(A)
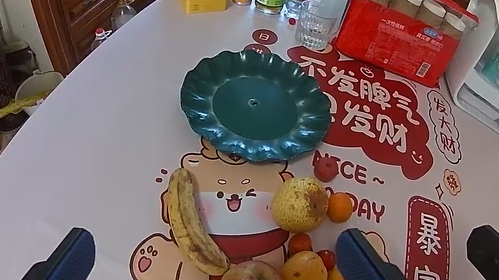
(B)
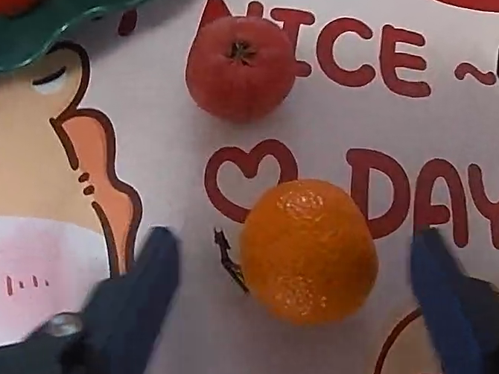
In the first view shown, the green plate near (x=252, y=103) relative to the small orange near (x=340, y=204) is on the left.
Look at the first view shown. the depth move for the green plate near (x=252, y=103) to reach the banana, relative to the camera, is closer
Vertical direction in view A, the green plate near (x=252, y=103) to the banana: down.
